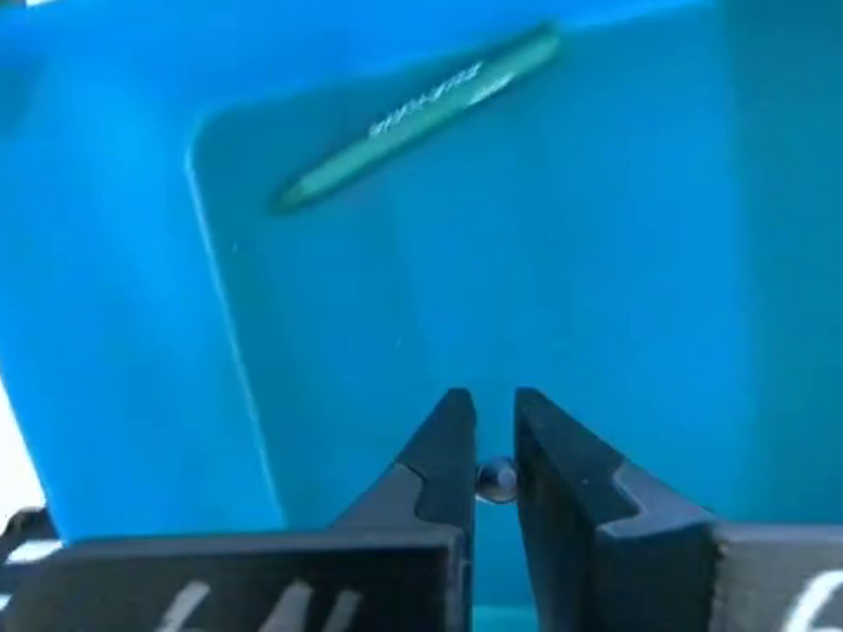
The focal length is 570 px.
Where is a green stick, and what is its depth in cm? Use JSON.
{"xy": [417, 113], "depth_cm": 14.4}
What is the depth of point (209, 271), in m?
0.173
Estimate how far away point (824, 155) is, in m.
0.132
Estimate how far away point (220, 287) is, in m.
0.175
